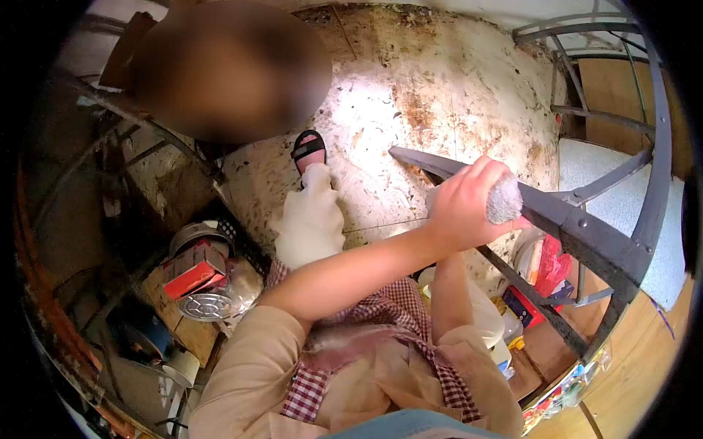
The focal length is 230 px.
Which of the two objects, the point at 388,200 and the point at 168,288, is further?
the point at 388,200

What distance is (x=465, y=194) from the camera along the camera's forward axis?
0.214m

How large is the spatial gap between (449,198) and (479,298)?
1.664 feet

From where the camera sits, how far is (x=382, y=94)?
2.013 ft

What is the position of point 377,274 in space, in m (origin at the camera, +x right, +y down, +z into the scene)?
(0.023, 0.054, 0.238)

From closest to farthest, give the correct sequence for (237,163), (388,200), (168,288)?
(168,288) < (237,163) < (388,200)

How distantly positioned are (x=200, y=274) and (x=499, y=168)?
25.32 inches

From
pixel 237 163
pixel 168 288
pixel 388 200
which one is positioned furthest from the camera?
pixel 388 200

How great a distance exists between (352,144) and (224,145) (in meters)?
0.412

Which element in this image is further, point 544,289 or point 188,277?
point 544,289

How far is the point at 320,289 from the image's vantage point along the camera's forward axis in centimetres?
24.3

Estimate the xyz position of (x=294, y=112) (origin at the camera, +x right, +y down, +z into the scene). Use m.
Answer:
(-0.185, -0.338, 0.601)

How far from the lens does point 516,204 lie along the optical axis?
0.578 feet

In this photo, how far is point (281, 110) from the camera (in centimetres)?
59.0

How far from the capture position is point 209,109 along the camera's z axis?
21.47 inches

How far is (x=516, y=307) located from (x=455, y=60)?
1.239 metres

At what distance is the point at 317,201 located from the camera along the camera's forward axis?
1.240 ft

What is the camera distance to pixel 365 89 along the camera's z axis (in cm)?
60.4

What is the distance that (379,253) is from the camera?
24.0cm

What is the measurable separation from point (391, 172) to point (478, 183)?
0.532m

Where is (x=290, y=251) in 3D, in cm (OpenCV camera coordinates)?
(-9.2, 3.9, 30.5)

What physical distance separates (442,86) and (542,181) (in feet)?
2.333
